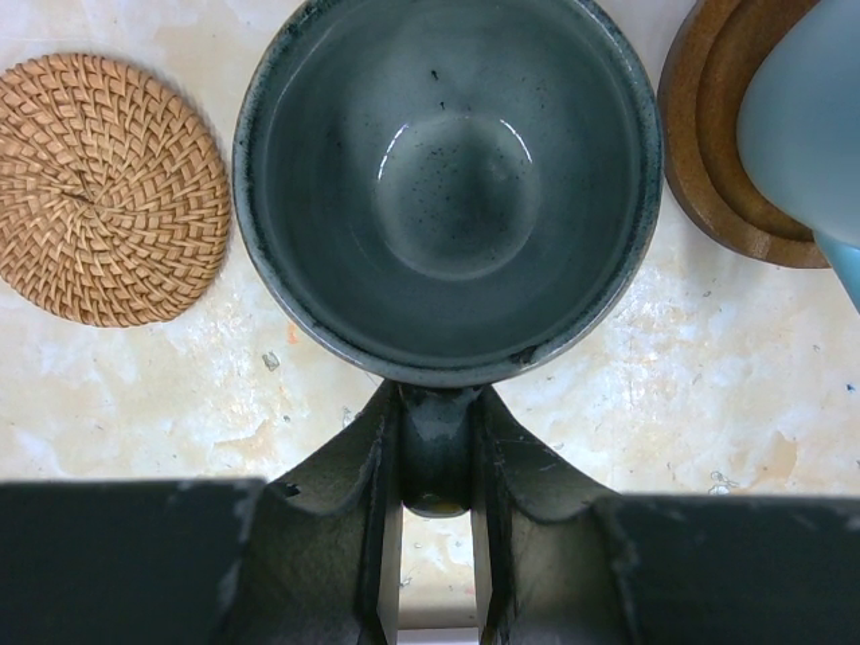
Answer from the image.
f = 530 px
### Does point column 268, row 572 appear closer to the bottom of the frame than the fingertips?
yes

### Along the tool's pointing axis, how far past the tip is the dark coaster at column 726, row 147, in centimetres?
around 7.4 cm

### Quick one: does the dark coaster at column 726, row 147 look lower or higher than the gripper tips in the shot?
higher

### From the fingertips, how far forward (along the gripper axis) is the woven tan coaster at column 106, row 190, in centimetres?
around 7.5 cm

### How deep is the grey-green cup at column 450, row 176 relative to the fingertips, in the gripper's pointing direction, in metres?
around 0.025 m

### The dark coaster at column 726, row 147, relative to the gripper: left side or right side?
right

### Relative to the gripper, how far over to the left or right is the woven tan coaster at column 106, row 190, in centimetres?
12.1 cm to the left

